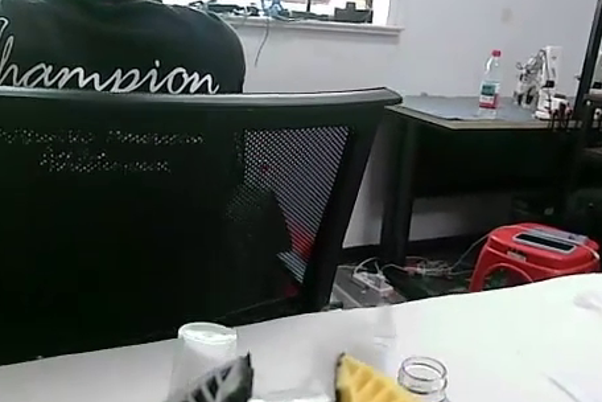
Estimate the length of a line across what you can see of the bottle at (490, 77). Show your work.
True size ≈ 18.9 cm
Edges: (487, 118), (493, 51)
Size in pixels = √((493 - 487)² + (118 - 51)²) = 67 px
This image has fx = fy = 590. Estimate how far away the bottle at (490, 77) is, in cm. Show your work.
Distance = focal length × true size / size in pixels = 590 × 18.9 / 67 = 166.4 cm
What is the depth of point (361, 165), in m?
0.585
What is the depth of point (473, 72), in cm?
215.4
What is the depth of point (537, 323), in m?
0.511
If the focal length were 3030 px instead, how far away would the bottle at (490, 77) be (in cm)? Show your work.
Distance = focal length × true size / size in pixels = 3030 × 18.9 / 67 = 854.7 cm
